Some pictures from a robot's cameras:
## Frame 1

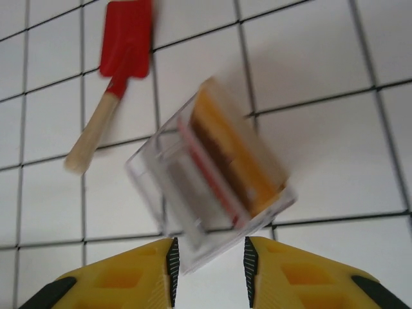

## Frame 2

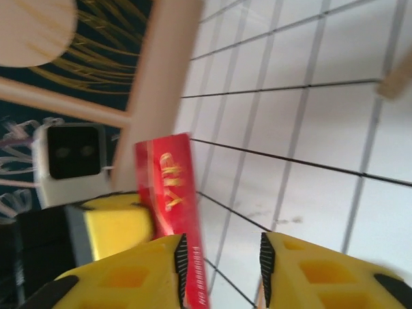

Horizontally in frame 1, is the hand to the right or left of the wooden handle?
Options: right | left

right

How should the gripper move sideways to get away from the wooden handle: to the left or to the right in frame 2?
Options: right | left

left

